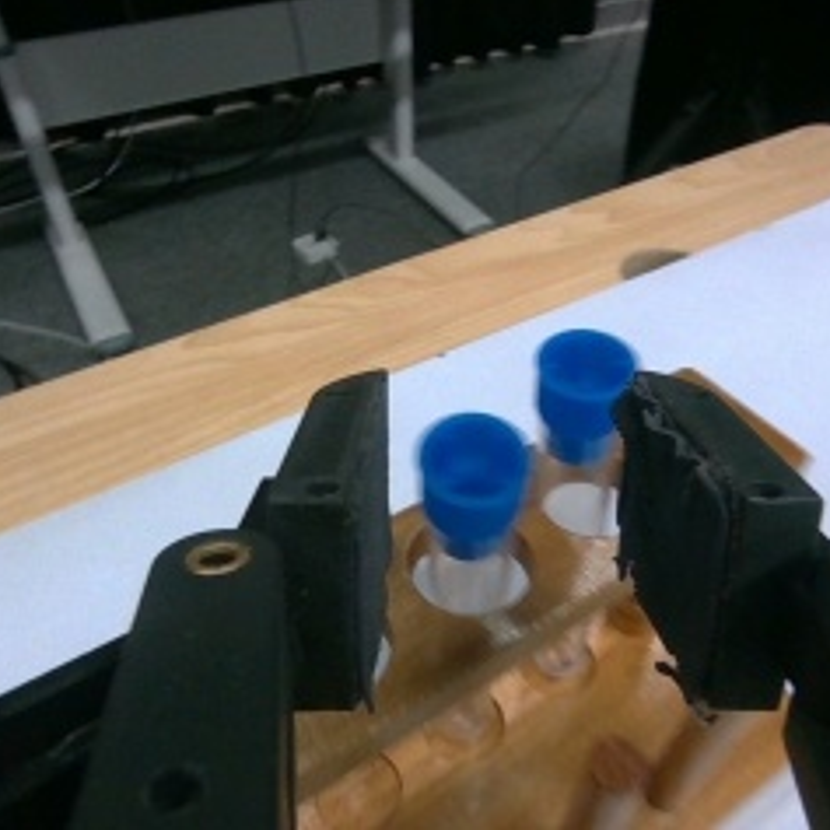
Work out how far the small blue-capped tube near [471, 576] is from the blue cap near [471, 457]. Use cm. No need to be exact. Approximately 2 cm.
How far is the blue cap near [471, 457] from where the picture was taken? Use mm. 108 mm or so.
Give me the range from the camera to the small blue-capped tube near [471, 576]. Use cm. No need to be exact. It's about 12 cm away.
